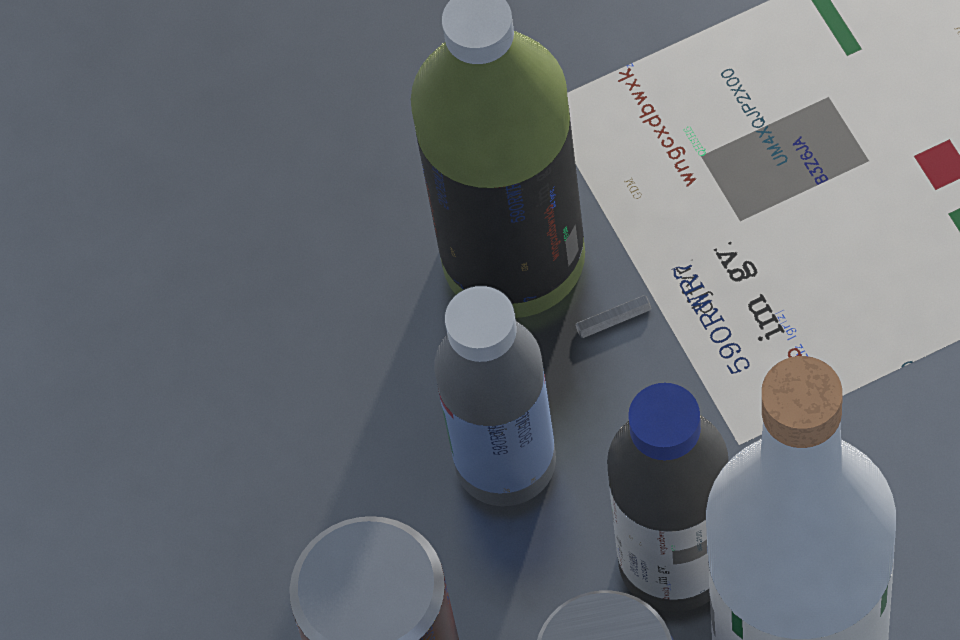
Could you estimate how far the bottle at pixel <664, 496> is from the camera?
about 4.7 feet

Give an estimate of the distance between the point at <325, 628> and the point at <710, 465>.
about 0.6 feet

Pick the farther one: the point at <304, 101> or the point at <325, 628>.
the point at <304, 101>

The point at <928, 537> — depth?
about 5.0 feet

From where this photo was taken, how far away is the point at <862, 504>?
about 4.3 feet

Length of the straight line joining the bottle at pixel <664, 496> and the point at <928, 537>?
about 0.6 feet

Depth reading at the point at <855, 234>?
about 5.3 feet

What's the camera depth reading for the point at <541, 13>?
about 5.5 feet

